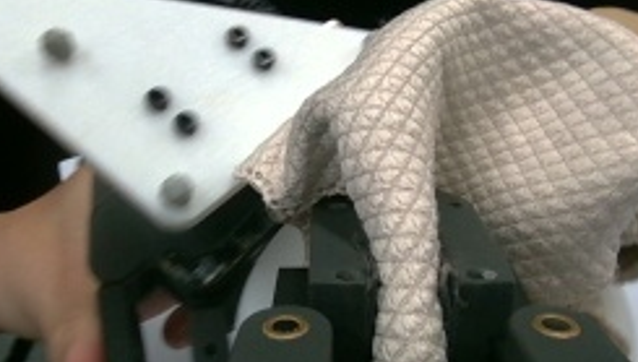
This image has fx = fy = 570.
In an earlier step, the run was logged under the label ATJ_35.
Where along the depth axis is the beige quilted cloth at 496,157, counting from the camera?
=> 10.2 cm
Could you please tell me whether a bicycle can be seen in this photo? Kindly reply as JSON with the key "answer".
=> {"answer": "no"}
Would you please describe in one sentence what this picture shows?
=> A beige cloth with a diamond quilted pattern is held between the dark jaws of a gripper, with part of a person's hand or arm visible at the left.
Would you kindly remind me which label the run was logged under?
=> The run was logged under the label ATJ_35.
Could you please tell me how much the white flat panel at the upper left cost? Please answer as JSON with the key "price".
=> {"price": "cannot be told from the photo"}
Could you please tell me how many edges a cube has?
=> Twelve edges
nearer the camera? the point at 563,152 or the point at 319,298
=> The point at 319,298
